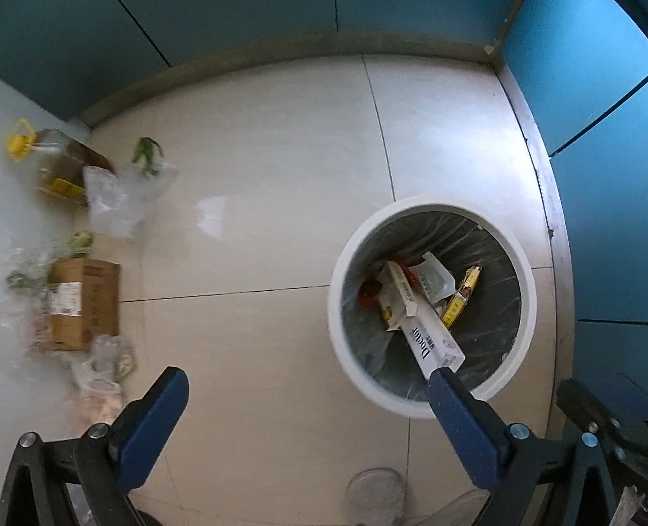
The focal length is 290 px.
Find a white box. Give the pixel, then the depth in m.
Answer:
(430, 342), 0.347 m

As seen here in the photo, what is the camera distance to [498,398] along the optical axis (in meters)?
0.482

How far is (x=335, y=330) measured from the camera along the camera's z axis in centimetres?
29.8

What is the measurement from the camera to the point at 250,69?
2.105 feet

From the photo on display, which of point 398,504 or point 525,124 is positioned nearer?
point 398,504

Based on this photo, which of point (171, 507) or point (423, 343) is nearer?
point (423, 343)

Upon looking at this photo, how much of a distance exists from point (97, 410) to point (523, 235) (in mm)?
1089

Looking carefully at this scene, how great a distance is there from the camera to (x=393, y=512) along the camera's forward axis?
16.77 inches

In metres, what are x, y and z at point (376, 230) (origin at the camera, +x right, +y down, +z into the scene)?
(0.058, -0.036, 0.314)

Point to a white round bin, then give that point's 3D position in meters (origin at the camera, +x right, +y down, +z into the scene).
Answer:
[336,323], at (0.014, 0.063, 0.298)

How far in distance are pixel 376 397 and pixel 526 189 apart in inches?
22.92

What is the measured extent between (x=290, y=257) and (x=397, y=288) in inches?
9.05

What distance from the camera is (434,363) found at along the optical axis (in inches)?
12.84

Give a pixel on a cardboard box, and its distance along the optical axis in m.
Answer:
(84, 304), 0.459 m

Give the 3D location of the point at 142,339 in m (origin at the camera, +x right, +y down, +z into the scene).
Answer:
(-0.423, 0.173, 0.561)

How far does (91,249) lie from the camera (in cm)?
60.3

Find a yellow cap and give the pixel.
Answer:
(21, 145)

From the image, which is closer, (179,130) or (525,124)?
(525,124)

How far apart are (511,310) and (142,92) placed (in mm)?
980

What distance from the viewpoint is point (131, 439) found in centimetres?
5.7

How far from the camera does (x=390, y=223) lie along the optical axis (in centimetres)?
32.0
